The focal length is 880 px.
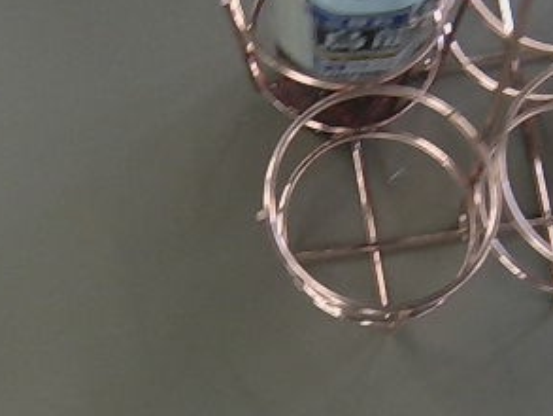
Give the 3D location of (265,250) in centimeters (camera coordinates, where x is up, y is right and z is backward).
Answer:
(-2.0, -0.5, -40.9)

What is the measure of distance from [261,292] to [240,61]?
0.353ft

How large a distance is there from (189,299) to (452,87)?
0.16 meters

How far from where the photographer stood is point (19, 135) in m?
0.43

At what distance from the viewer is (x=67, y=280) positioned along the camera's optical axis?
41.8 centimetres

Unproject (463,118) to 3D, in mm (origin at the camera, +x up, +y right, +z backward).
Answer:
(40, 84, -395)

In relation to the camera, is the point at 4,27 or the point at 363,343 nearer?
the point at 363,343

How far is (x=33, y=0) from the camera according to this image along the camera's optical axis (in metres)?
0.43

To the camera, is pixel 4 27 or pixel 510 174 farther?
pixel 4 27

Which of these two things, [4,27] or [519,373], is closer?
[519,373]

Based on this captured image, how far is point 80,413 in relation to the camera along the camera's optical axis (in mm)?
412

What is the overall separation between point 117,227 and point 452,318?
0.529 feet

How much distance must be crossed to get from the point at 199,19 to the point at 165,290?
0.13m

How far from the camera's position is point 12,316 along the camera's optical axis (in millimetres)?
419

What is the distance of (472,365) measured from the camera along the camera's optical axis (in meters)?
0.39

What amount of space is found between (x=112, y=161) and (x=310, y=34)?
0.14m

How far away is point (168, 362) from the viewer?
1.344 ft

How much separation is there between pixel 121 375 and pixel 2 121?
0.13m

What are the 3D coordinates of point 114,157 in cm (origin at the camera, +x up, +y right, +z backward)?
(2.3, -7.5, -42.0)

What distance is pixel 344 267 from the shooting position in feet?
1.33

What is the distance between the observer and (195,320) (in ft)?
1.34
